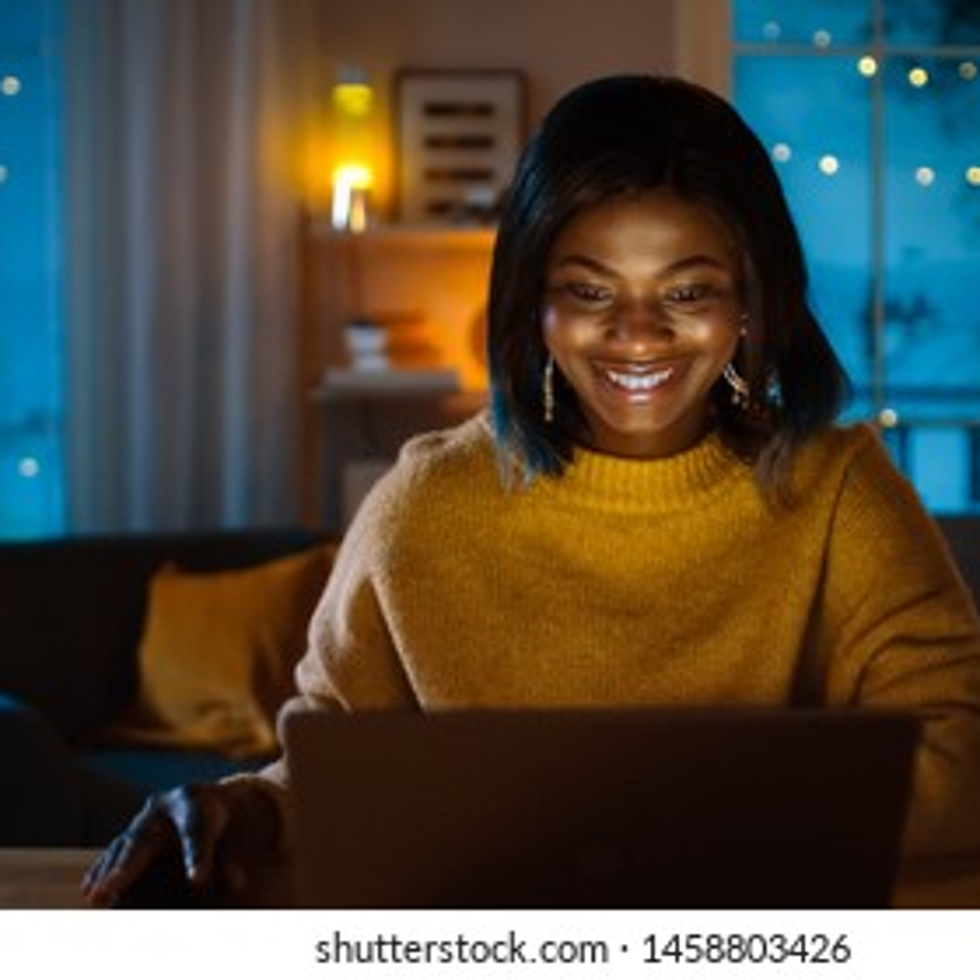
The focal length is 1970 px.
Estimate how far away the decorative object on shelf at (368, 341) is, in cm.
330.9
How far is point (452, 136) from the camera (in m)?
3.477
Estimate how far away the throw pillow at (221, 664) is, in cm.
262.5
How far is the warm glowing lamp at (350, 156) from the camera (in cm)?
335.5
